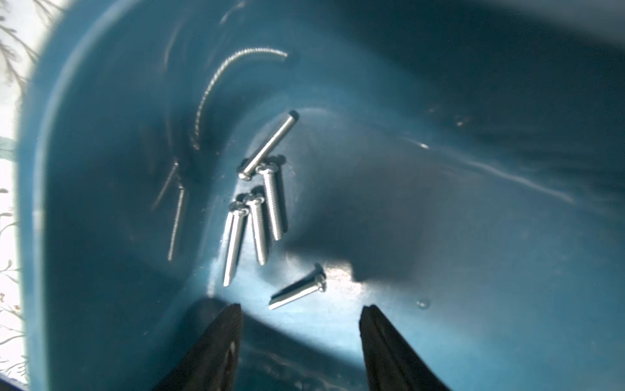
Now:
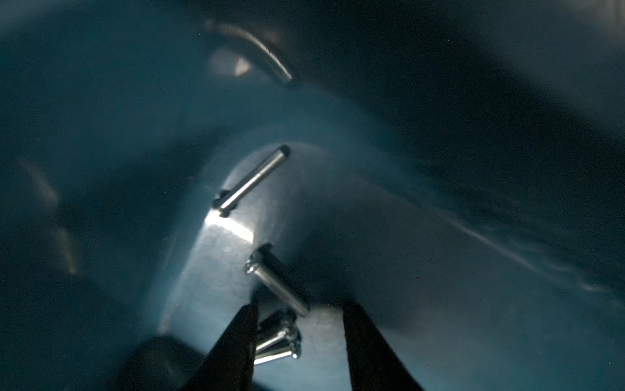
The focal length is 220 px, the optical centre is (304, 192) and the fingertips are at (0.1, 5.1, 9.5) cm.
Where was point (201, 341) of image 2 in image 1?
[242, 299]
